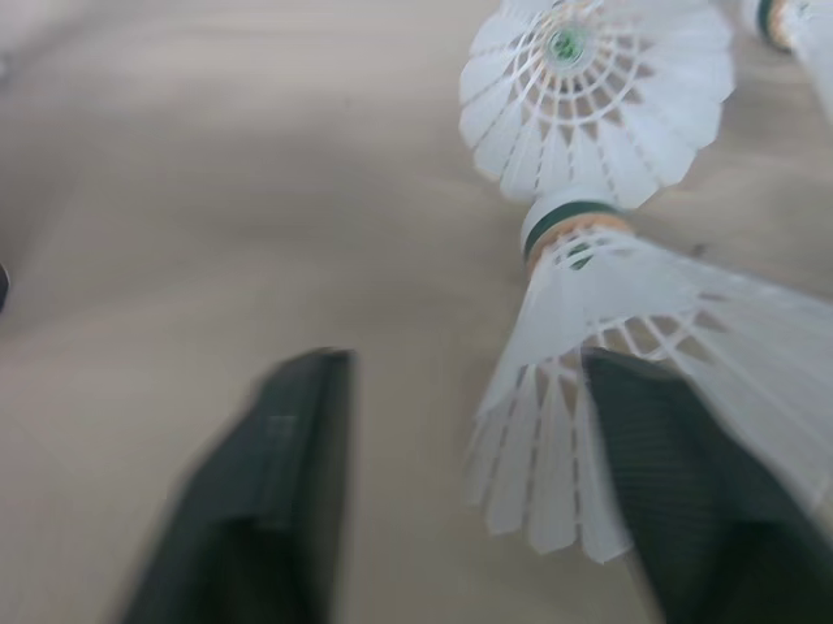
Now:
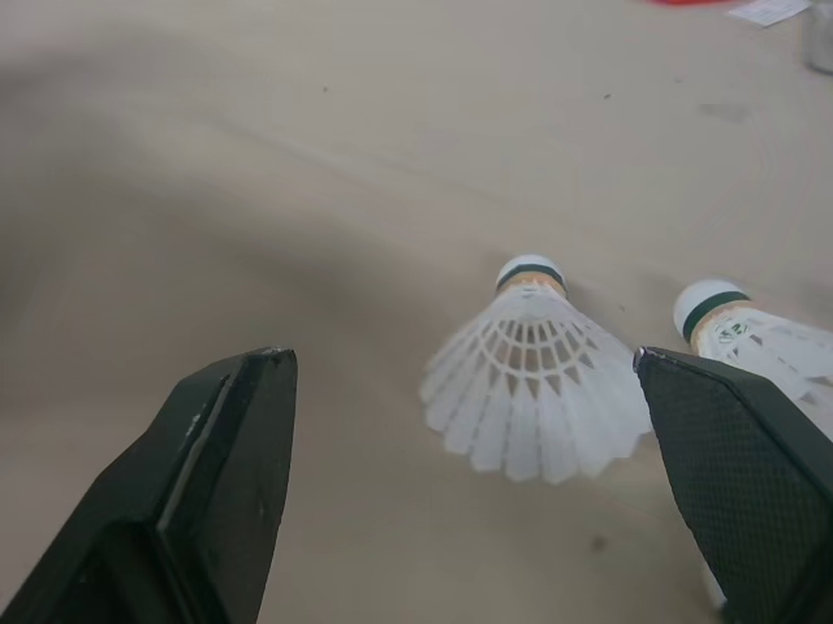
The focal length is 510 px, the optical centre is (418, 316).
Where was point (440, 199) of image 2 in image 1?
[453, 2]
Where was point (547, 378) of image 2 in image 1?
[604, 116]
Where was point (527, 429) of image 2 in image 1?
[591, 168]
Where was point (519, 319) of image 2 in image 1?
[562, 72]
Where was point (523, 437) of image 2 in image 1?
[588, 175]
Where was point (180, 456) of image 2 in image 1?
on the gripper
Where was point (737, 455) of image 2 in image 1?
on the gripper
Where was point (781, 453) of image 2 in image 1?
on the gripper
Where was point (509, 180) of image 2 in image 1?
out of view
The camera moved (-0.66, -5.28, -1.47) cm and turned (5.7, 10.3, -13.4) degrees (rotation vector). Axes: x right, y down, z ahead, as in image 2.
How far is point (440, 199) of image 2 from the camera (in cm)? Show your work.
In image 1: (453, 2)
Lens distortion: small
Corrected for the turn = (453, 2) rotated by (-5.7, -10.3, 13.4) degrees = (424, 75)
Parallax in y = 75 − 199 = -124 px
Pixels from centre = 75 − 316 = -241 px
Depth = (focal length × move down − pixels from centre × move ahead) / parallax = (510 × (-5.28) − (-241) × (-1.47)) / (-124) = (-2692.8 − 354.27) / (-124) = -3047.07 / (-124) = 24.6 cm
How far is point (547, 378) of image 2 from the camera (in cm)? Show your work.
In image 1: (604, 116)
Lens distortion: small
Corrected for the turn = (604, 116) rotated by (-5.7, -10.3, 13.4) degrees = (534, 215)
Parallax in y = 215 − 378 = -163 px
Pixels from centre = 215 − 316 = -101 px
Depth = (focal length × move down − pixels from centre × move ahead) / parallax = (510 × (-5.28) − (-101) × (-1.47)) / (-163) = (-2692.8 − 148.47) / (-163) = -2841.27 / (-163) = 17.4 cm
